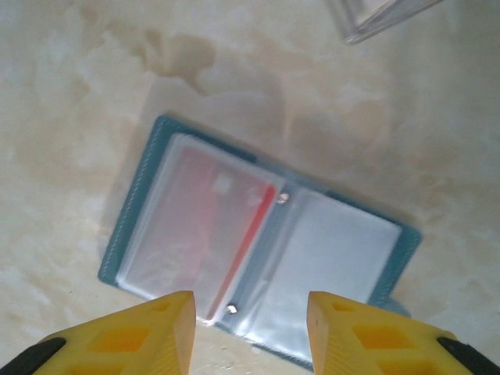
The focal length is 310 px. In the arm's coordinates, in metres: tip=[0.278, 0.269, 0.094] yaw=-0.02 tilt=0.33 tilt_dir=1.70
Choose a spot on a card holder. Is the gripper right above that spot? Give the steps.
Card holder: at (219, 223)
Going straight down, the gripper lands at: (257, 239)
Gap right in the picture ≈ -0.020 m
Gap up in the picture ≈ 0.010 m
Picture right, in the arm's axes = (cos(yaw), sin(yaw)) = (cos(-0.02), sin(-0.02)) = (1.000, -0.020)
Picture up, in the arm's axes = (-sin(yaw), cos(yaw)) = (0.020, 1.000)
Move = gap right · picture right + gap up · picture up = -0.020 · (1.000, -0.020) + 0.010 · (0.020, 1.000) = (-0.020, 0.010) m
New position = tip + move = (0.278, 0.269) + (-0.020, 0.010) = (0.258, 0.279) m
Distance to move = √((-0.020)² + 0.010²) = 0.022 m
Lined up (within 0.02 m)? 0.022 ≥ 0.02, so no
